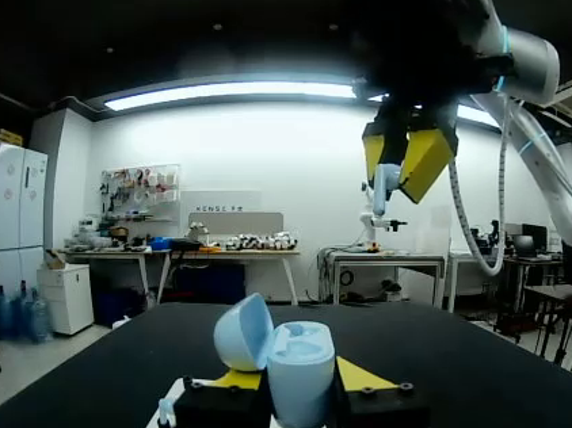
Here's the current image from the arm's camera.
(1) Depth of point (128, 198) minus depth of point (488, 402)? (in feet)
Solution: 9.6
(2) Depth of point (273, 38) minus depth of the case located at (300, 379)? (in feet)
Solution: 8.9
(3) Depth of point (279, 224) minus depth of point (342, 256)? (in feet)
Solution: 2.7
(4) How far is point (264, 39) located from the case located at (300, 379)? (in feet)
Solution: 11.1
